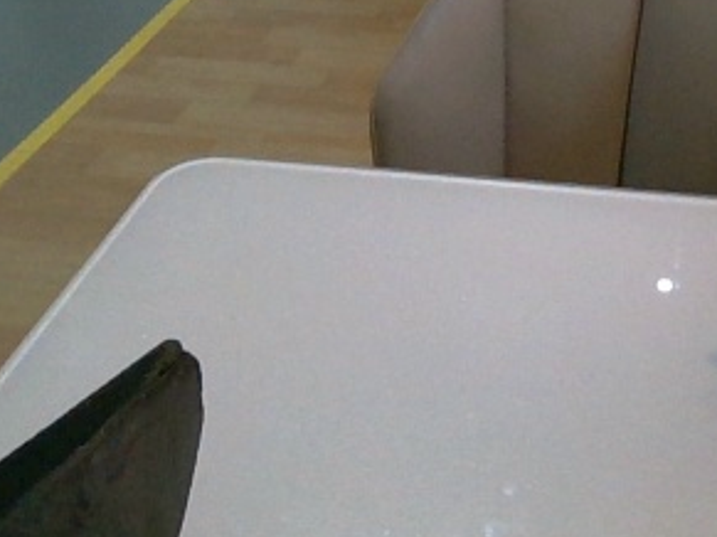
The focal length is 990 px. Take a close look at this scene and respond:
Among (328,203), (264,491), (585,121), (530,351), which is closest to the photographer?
(264,491)

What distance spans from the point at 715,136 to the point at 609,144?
0.329 ft

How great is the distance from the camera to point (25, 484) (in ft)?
0.269

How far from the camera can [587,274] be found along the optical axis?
27.22 inches

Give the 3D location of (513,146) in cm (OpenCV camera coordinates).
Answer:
(14.8, -11.6, 92.7)

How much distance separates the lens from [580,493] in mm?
528

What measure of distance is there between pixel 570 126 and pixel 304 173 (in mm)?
256

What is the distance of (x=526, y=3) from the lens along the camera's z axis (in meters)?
0.855

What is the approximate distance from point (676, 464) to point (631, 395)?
59 mm

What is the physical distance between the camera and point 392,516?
20.88 inches

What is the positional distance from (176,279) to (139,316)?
0.044 metres

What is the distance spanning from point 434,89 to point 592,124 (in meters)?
0.155

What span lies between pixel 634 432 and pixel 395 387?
0.146 metres

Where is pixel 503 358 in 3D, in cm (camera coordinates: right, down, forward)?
(9.3, 5.6, 62.4)

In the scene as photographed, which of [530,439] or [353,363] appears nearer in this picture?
[530,439]

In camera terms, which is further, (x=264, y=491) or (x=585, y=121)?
(x=585, y=121)

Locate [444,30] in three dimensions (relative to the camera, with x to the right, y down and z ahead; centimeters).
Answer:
(7.7, -21.2, 86.4)

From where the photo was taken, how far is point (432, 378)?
617mm

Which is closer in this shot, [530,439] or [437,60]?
[530,439]

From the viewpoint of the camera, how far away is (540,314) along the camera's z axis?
2.159 ft

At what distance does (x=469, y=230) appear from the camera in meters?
0.757

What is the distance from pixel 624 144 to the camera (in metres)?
0.916

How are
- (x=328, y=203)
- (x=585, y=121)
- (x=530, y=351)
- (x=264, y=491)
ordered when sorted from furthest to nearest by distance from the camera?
(x=585, y=121) → (x=328, y=203) → (x=530, y=351) → (x=264, y=491)
